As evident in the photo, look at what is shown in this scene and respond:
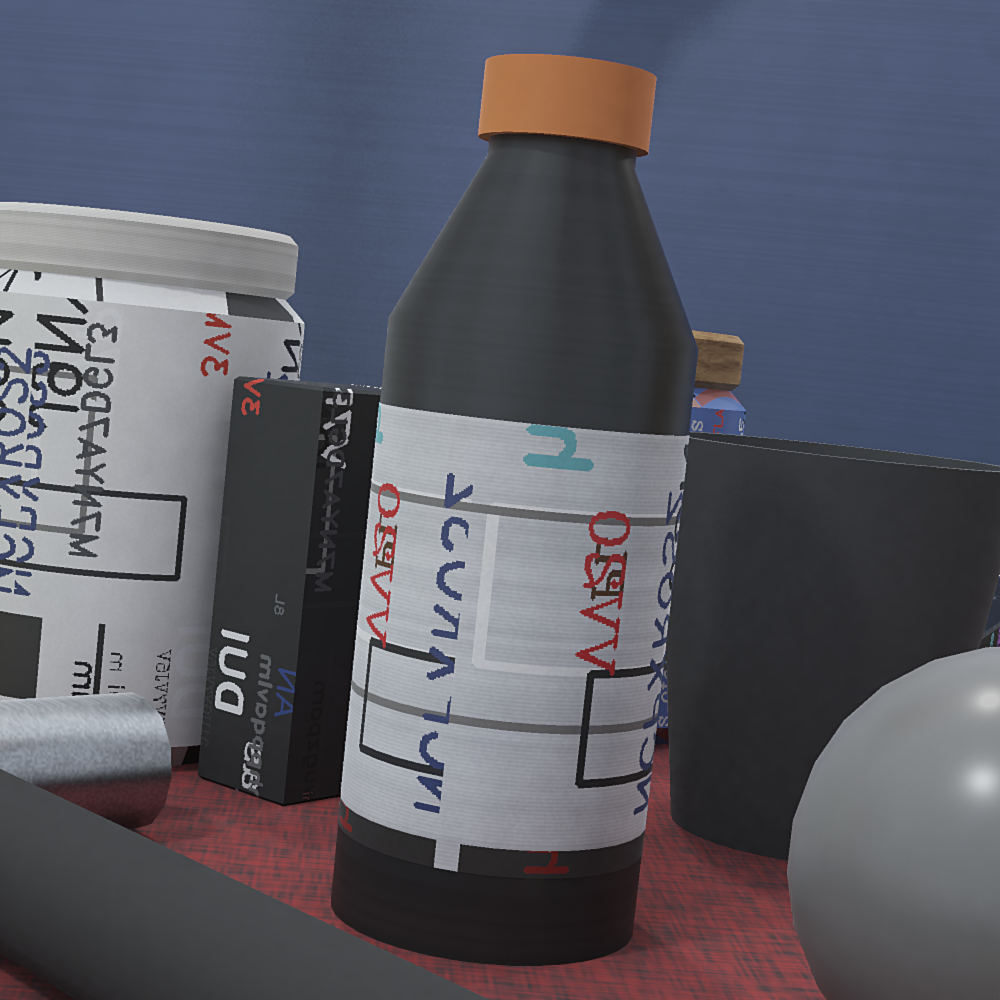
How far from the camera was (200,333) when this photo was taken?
40.5 cm

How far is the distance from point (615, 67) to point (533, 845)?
0.13 meters

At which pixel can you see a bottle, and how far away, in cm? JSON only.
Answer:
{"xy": [521, 543], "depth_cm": 30.2}

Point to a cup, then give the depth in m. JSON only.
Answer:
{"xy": [808, 611], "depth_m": 0.383}

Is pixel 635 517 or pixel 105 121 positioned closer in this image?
pixel 635 517

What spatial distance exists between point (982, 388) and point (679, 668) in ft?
1.92

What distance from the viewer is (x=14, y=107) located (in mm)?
1065

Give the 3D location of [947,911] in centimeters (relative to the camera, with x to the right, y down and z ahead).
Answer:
(5.8, 5.3, 24.0)

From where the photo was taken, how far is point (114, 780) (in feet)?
1.14

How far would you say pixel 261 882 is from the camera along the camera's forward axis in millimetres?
340

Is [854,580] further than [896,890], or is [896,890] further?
[854,580]

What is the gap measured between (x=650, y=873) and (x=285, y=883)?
7.7 centimetres

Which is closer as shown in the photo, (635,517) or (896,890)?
(896,890)

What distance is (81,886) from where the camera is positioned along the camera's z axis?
0.851 feet

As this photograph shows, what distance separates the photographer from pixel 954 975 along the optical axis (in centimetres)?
24.0

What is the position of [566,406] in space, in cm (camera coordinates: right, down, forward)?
(1.1, -1.5, 30.0)

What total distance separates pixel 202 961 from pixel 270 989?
1.4 centimetres

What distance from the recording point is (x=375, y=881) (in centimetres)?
31.4

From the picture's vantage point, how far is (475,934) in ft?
1.01
